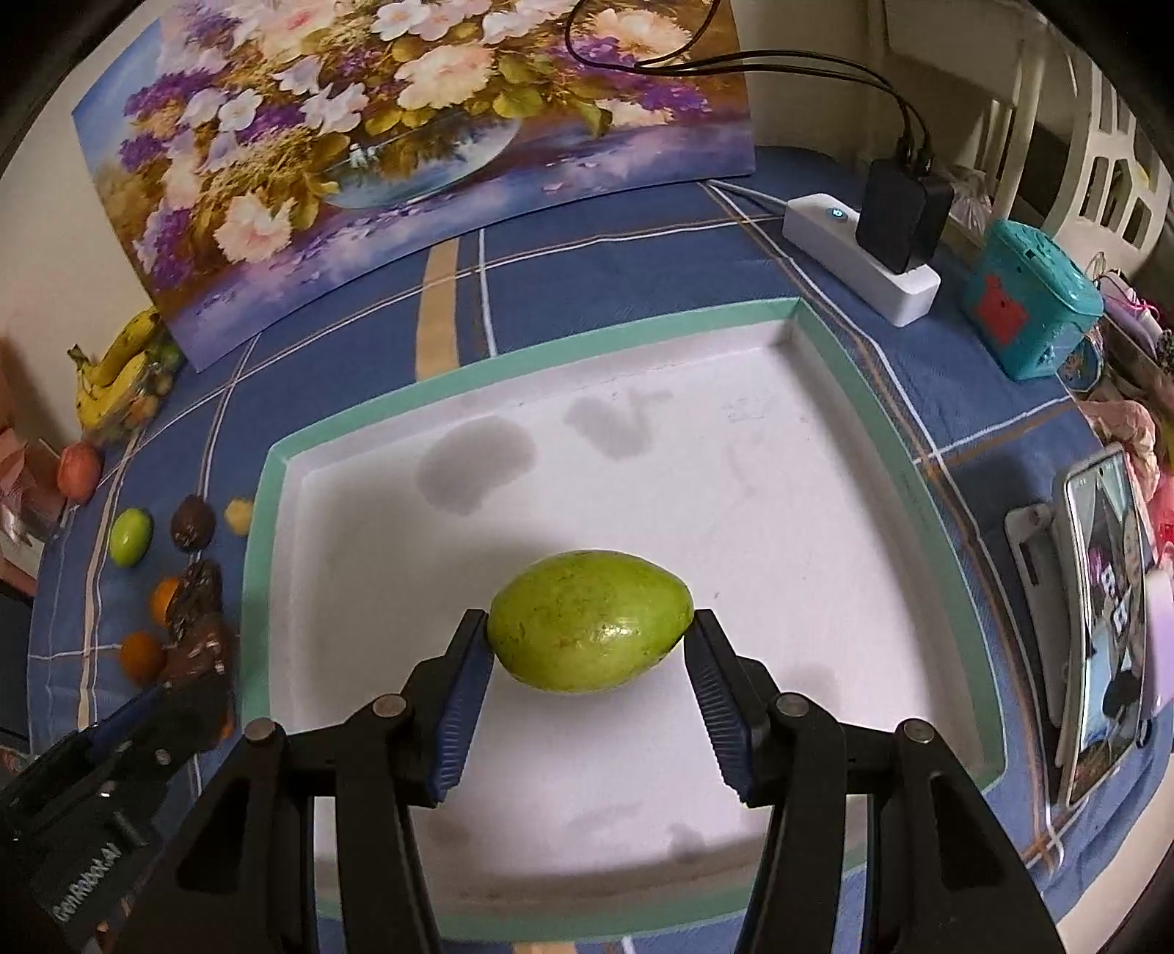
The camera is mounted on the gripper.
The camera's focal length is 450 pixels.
(1) What's the camera depth reading for the white tray (cm)? Number only.
Solution: 19.1
(2) How long is the green mango at (585, 621) from one end to the other (cm)? Number only.
Solution: 5.1
(3) Width across the green mango at (585, 621), please. Use cm. Number only.
Solution: 3.5
(4) what is distance of the green mango at (585, 621) to the camera
Use cm. Number only.
Solution: 10.1
